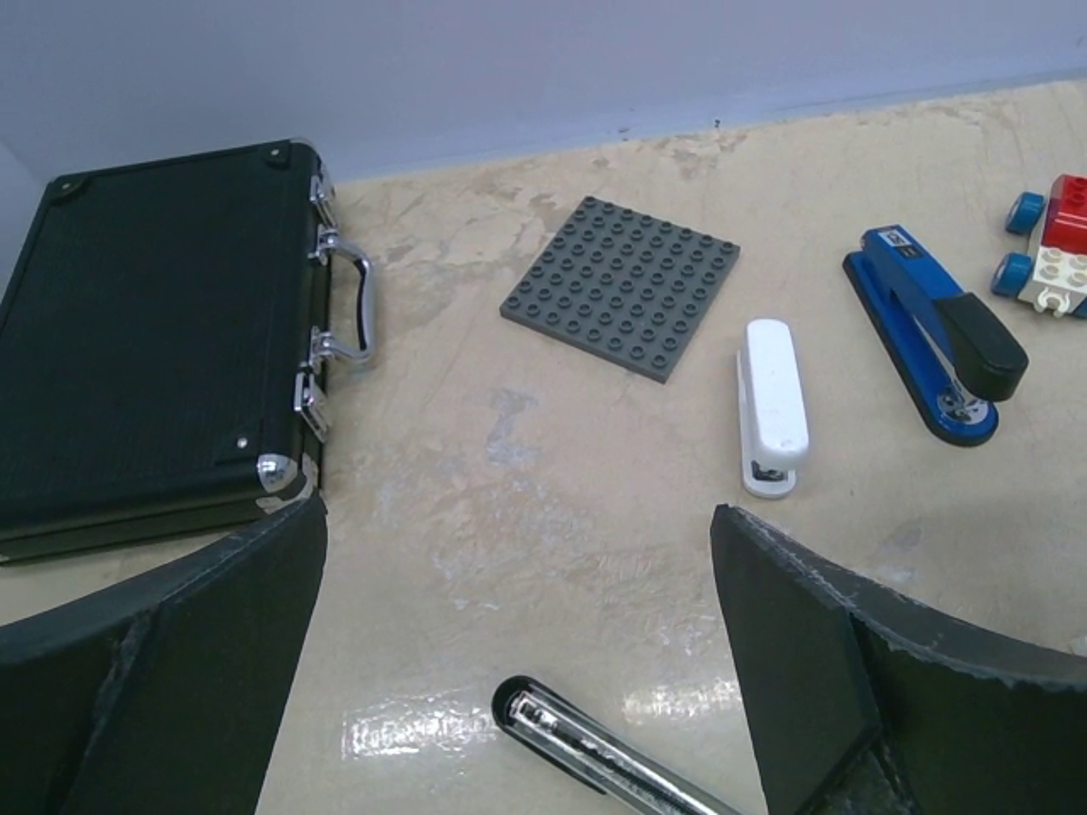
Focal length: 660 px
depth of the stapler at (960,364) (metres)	0.368
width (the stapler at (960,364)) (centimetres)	6.1
